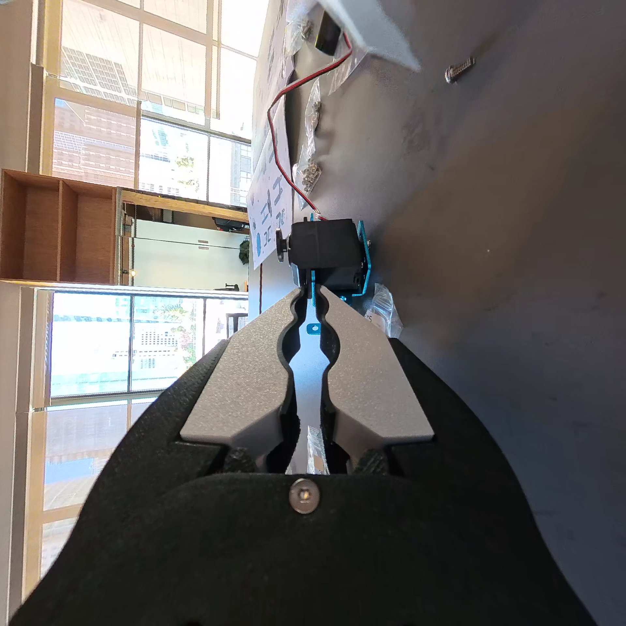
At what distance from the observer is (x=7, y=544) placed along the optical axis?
2.360m

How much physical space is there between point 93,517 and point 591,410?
0.120 meters

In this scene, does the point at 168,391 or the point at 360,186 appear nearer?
the point at 168,391

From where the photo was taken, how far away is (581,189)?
74 millimetres

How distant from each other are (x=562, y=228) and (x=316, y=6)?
0.346 m

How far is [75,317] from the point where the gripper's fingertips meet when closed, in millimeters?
3712

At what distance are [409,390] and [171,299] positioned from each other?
142.54 inches

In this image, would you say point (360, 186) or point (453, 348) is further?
point (360, 186)

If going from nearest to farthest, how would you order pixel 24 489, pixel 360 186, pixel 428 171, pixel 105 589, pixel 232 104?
pixel 105 589, pixel 428 171, pixel 360 186, pixel 24 489, pixel 232 104

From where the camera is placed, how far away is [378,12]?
0.285 feet

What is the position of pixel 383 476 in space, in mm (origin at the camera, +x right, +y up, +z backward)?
(14, -33, -53)

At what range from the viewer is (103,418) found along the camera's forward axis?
9.648ft

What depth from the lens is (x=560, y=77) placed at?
79mm

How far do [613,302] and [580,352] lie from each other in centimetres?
1.5

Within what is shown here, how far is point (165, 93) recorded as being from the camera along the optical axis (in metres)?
3.239

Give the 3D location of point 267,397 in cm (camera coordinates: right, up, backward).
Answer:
(-1.3, -2.4, -7.4)

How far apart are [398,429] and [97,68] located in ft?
15.442

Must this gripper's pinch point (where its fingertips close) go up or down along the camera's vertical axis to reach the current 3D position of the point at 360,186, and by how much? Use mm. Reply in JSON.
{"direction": "up", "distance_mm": 73}

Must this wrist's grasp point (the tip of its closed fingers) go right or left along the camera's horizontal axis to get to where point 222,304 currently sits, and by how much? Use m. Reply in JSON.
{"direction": "left", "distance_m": 1.184}

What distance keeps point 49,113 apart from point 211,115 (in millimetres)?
1656

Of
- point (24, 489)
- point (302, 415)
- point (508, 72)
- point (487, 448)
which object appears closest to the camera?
point (487, 448)

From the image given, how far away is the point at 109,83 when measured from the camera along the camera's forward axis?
300.7 centimetres

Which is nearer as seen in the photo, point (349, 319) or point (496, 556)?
point (496, 556)

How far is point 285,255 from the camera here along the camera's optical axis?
35.2cm

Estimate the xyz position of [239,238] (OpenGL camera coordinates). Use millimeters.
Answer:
(-1026, 1049, -3683)

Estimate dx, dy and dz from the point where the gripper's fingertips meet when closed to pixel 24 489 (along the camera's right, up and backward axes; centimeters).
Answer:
(-271.3, -167.6, -231.9)

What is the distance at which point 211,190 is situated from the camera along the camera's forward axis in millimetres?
3472
